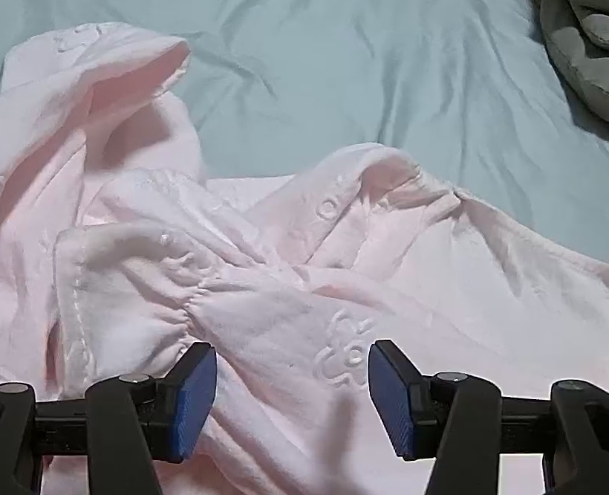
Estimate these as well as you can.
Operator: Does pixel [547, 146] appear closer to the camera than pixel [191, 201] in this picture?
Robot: No
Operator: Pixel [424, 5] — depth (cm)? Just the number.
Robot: 53.0
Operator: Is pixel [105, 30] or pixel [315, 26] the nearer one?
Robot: pixel [105, 30]
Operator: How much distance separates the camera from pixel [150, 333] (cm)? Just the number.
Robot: 17.0
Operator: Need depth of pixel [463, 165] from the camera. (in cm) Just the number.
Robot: 37.9
